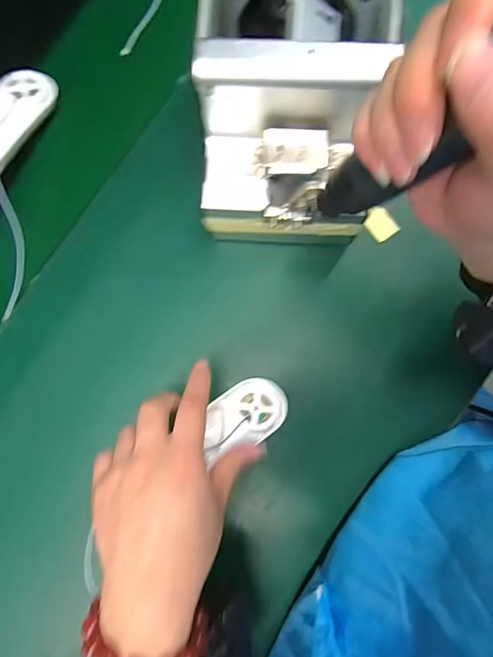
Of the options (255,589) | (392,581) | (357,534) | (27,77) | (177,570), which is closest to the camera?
(177,570)

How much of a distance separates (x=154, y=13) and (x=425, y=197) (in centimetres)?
36.6

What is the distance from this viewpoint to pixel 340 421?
386 mm

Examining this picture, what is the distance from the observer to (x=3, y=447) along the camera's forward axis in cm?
39.5

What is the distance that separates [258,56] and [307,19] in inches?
2.02

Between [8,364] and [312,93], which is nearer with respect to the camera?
[312,93]

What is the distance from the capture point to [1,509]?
0.394 meters

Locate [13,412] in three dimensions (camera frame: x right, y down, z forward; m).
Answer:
(-0.220, 0.081, 0.397)

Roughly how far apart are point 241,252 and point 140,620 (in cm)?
29.1

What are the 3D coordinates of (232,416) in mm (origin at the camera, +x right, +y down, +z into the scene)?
(-12, 74, 351)

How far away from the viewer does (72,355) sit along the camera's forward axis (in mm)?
410

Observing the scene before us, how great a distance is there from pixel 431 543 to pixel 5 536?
372 mm

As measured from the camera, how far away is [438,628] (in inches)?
8.79

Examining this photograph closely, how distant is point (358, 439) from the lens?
38.1 centimetres

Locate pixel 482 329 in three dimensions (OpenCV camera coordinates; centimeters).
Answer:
(13.3, 0.1, 24.0)

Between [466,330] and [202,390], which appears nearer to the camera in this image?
[466,330]

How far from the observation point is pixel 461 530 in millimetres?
261

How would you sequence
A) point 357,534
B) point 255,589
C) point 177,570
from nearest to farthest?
point 177,570, point 357,534, point 255,589

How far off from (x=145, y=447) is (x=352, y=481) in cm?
19.5

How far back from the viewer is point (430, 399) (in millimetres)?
372

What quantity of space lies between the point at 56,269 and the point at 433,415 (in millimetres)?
371

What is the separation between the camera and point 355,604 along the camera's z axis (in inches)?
11.07

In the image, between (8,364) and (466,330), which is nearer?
(466,330)
